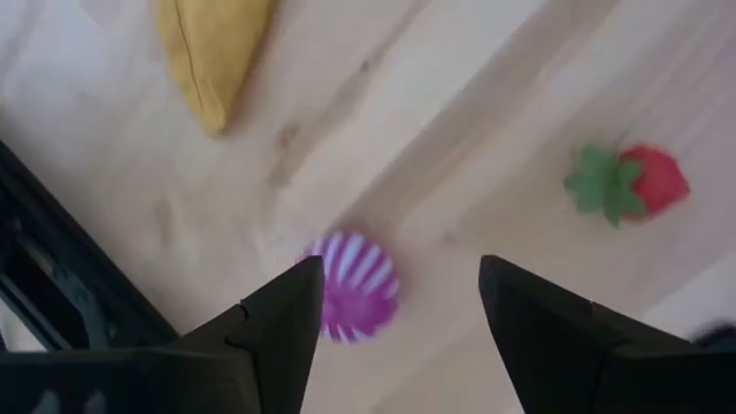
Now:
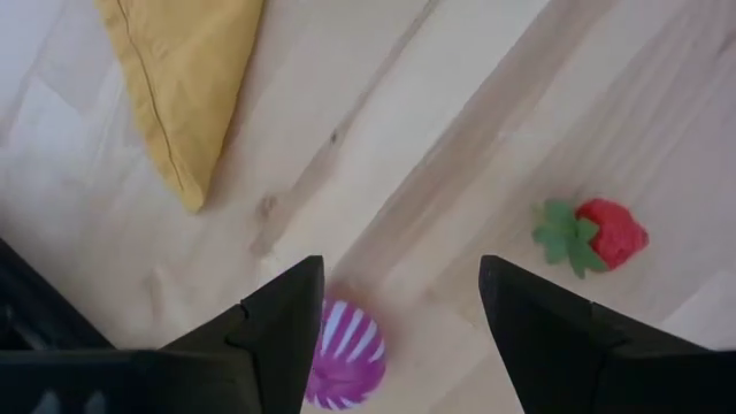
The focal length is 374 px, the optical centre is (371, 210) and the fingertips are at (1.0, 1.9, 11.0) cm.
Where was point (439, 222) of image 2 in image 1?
[468, 162]
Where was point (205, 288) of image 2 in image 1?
[218, 215]
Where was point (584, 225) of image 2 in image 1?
[626, 172]
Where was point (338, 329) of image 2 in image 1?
[356, 260]
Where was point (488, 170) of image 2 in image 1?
[522, 114]
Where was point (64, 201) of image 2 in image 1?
[79, 119]
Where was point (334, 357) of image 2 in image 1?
[349, 286]
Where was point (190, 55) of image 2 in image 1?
out of view
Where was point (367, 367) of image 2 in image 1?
[381, 302]
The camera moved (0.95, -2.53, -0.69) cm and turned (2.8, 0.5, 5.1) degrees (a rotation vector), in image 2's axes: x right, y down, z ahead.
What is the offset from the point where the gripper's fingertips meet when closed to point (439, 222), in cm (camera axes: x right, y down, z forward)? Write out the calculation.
Match in image 1: (468, 162)
Lens distortion: small
With the camera's turn undone = (468, 162) rotated by (-2.8, -0.5, -5.1) degrees = (460, 172)
Disparity in y = 172 - 222 = -50 px
Pixels from centre = 172 - 210 = -38 px
Depth = (focal length * move down - pixels from centre * move ahead) / disparity = (374 * (-2.53) - (-38) * (-0.69)) / (-50) = (-946.22 - 26.22) / (-50) = -972.44 / (-50) = 19.4 cm
Right of the camera = (x - centre x) * depth / focal length = (439 - 371) * 19.4 / 374 = 3.5 cm
Down from the camera = (y - centre y) * depth / focal length = (222 - 210) * 19.4 / 374 = 0.6 cm
From the fingertips = (right, down, depth) - fingertips = (3.5, 0.6, 19.4) - (1.0, 1.9, 11.0) = (2.5, -1.3, 8.4) cm
Would the fingertips close on that exact spot? no
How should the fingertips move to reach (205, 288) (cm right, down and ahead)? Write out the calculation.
Match in image 1: (218, 215)
Lens distortion: small
With the camera's turn undone = (218, 215) rotated by (-2.8, -0.5, -5.1) degrees = (216, 247)
Disparity in y = 247 - 288 = -41 px
Pixels from centre = 247 - 210 = 37 px
Depth = (focal length * move down - pixels from centre * move ahead) / disparity = (374 * (-2.53) - 37 * (-0.69)) / (-41) = (-946.22 - (-25.53)) / (-41) = -920.69 / (-41) = 22.5 cm
Right of the camera = (x - centre x) * depth / focal length = (205 - 371) * 22.5 / 374 = -10.0 cm
Down from the camera = (y - centre y) * depth / focal length = (288 - 210) * 22.5 / 374 = 4.7 cm
From the fingertips = (right, down, depth) - fingertips = (-10.0, 4.7, 22.5) - (1.0, 1.9, 11.0) = (-11.0, 2.8, 11.5) cm
Would the fingertips close on that exact spot? no
